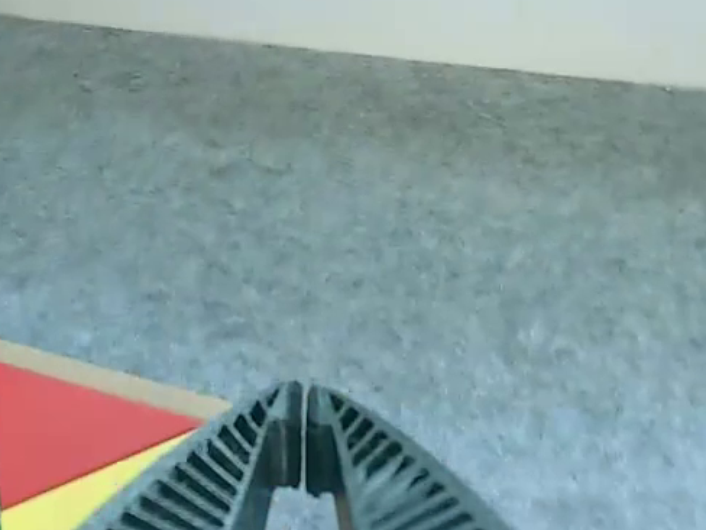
The camera is separated from pixel (384, 64) by 16.9 in.
Seen from the camera, pixel (670, 335) lies at a depth of 10.7 in.
As the crow flies, pixel (74, 239) to pixel (468, 520) is 10.3 in.
Subtracting the depth of pixel (381, 459) from that of pixel (301, 501) gives 4.5 in.
In this photo, of pixel (468, 520) and pixel (7, 320), the more distant one is pixel (7, 320).
